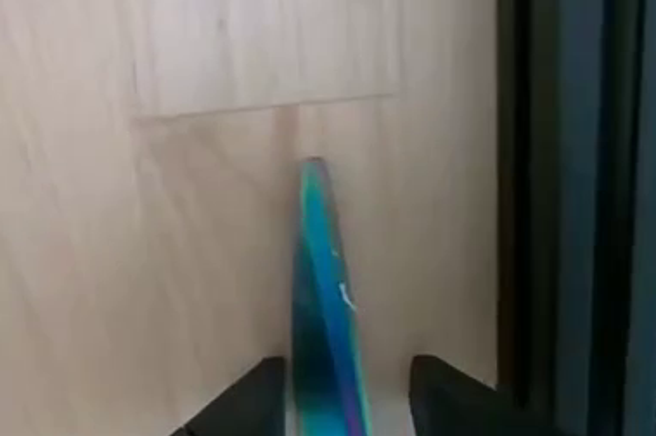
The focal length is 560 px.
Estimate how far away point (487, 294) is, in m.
0.093
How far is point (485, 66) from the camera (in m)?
0.082
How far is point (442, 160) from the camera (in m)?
0.085
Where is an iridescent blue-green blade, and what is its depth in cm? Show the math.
Location: (326, 400)
Endpoints: (293, 383), (362, 373)
Span in pixels = √((362 - 293)² + (383 - 373)²) = 70 px
Actual span ≈ 1.2 cm
Depth = focal length × actual span / span in pixels = 560 × 1.2 / 70 = 9.6 cm
